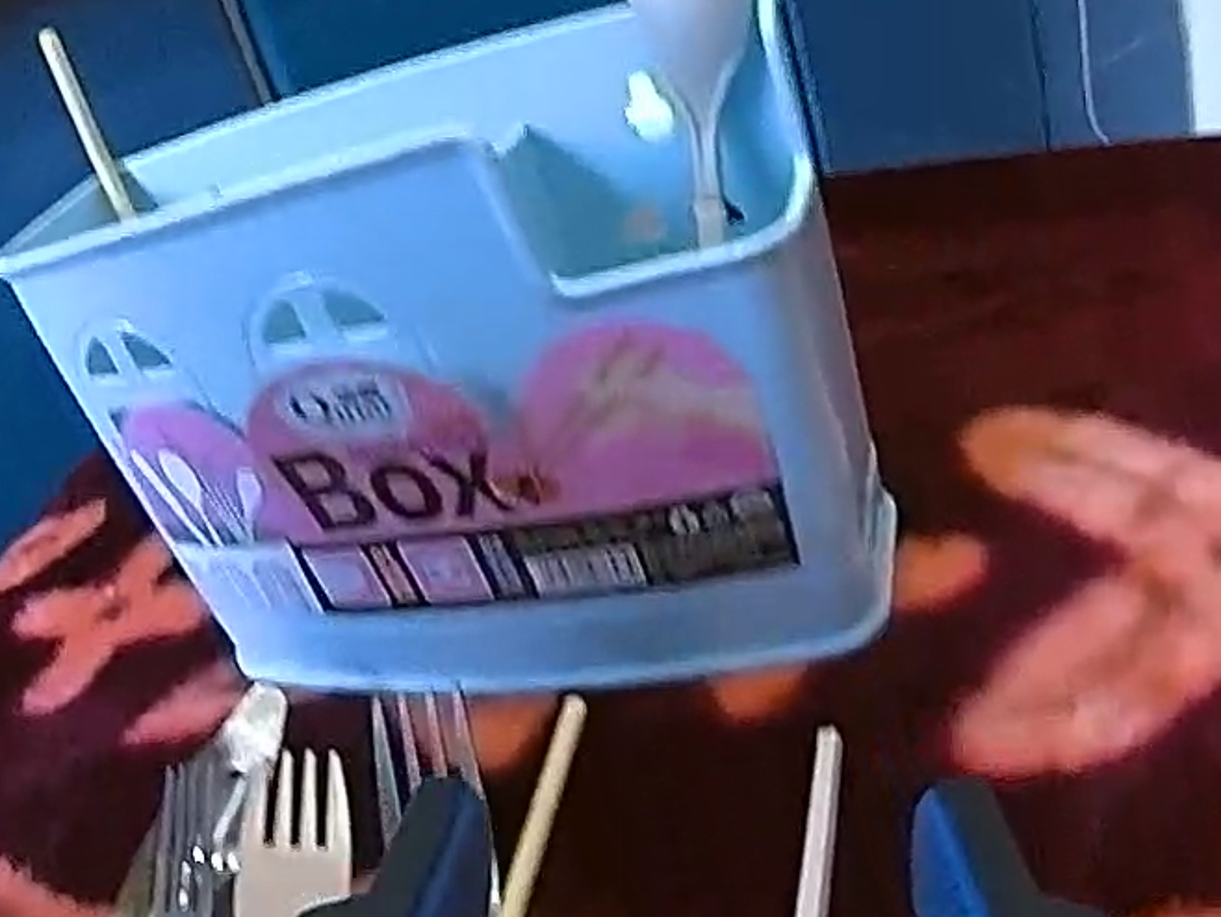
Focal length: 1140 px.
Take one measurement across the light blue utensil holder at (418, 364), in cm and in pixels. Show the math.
Real size ≈ 15.6 cm
Edge pixels: (374, 75), (512, 690)
Size in the image = √((512 - 374)² + (690 - 75)²) = 630 px
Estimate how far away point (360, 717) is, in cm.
28.2
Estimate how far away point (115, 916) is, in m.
0.235
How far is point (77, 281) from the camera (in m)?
0.230
